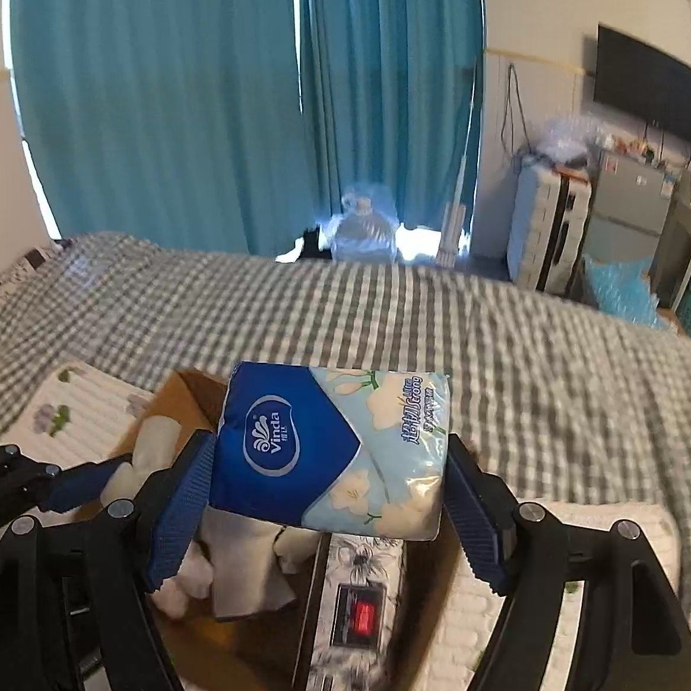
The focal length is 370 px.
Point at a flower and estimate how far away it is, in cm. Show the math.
Position in the image: (348, 494)
Edges: (329, 492), (367, 492)
Span in pixels = 367 - 329 = 38 px
True span ~ 1.0 cm
Depth = focal length * true span / span in pixels = 370 * 1.0 / 38 = 9.7 cm
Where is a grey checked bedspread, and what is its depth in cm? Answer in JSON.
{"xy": [582, 406], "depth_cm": 30.6}
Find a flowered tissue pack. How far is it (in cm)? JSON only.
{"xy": [338, 451], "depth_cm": 10.1}
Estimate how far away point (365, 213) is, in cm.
140.0
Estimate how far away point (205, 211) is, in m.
1.263
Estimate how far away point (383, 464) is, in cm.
9.7
